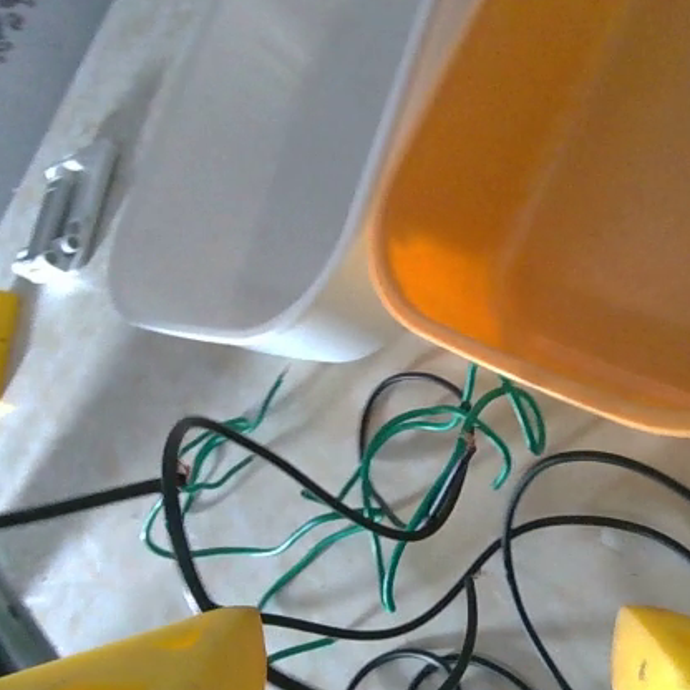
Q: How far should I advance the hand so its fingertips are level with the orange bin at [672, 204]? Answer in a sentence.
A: In the gripper's forward direction, the gap from the tips to the orange bin at [672, 204] measures 172 mm.
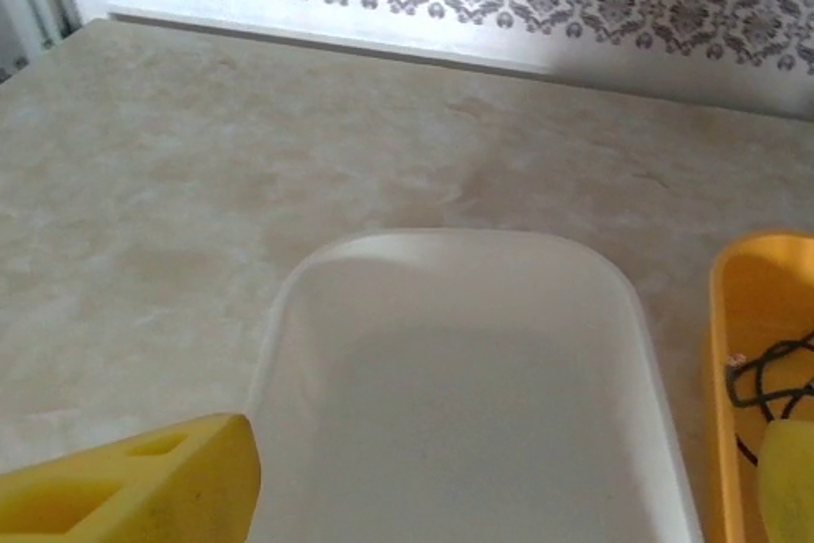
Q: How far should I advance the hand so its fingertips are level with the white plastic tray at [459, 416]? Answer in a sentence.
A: In the gripper's forward direction, the gap from the tips to the white plastic tray at [459, 416] measures 172 mm.
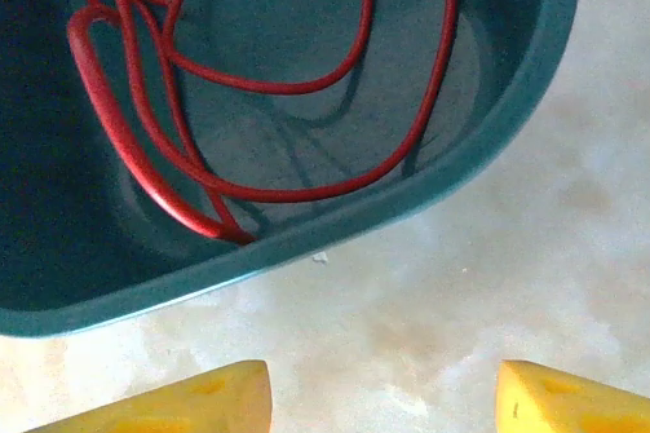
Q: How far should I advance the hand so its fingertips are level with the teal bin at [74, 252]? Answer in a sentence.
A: In the gripper's forward direction, the gap from the tips to the teal bin at [74, 252] measures 63 mm.
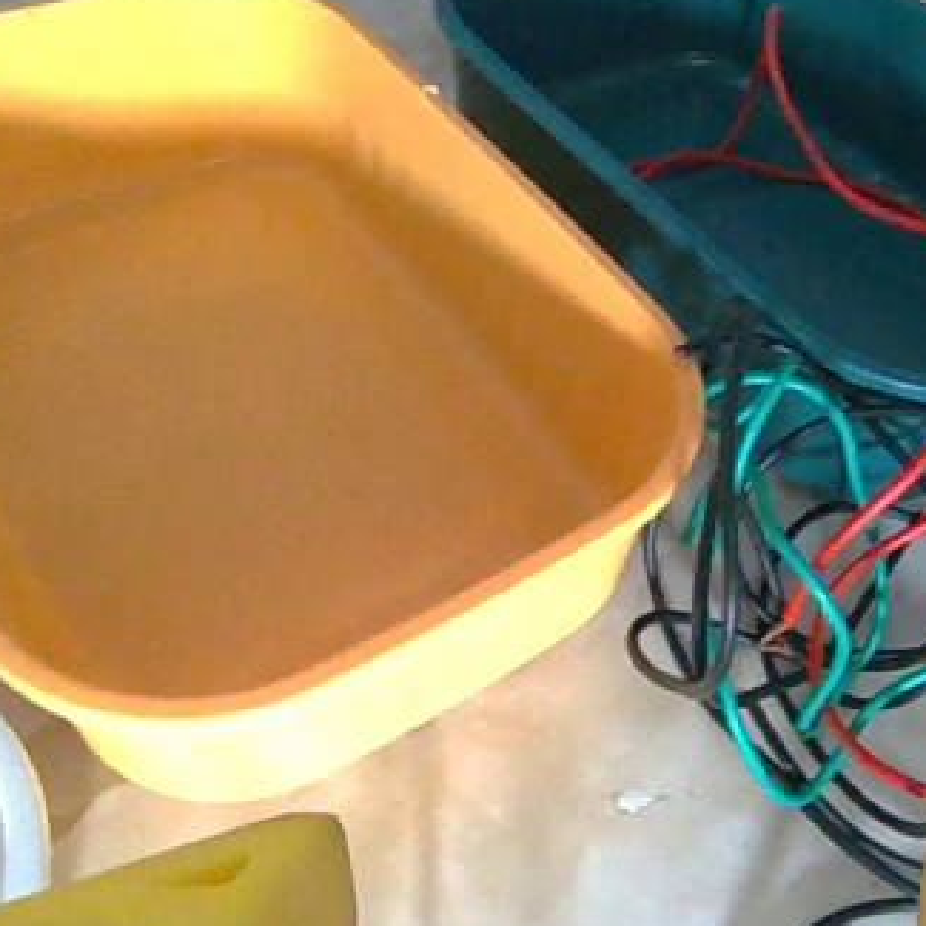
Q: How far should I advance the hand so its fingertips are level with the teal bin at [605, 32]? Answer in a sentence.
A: In the gripper's forward direction, the gap from the tips to the teal bin at [605, 32] measures 394 mm.
